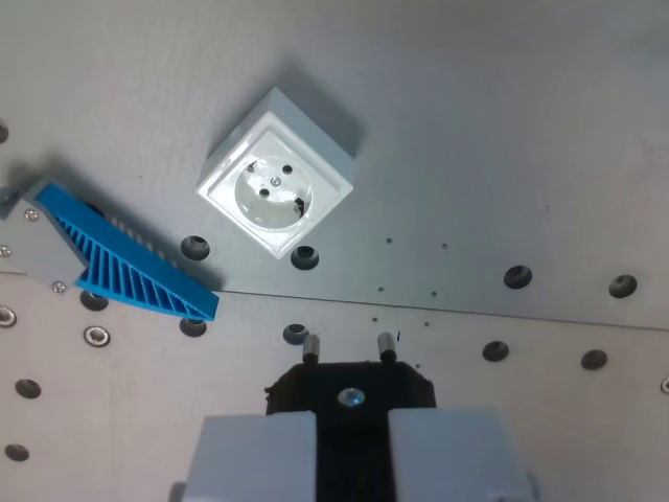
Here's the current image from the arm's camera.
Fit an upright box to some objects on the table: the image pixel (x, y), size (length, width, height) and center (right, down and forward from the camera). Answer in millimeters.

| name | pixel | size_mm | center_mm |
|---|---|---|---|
| white power socket | [278, 174] | [60, 60, 50] | [-31, -44, 355] |

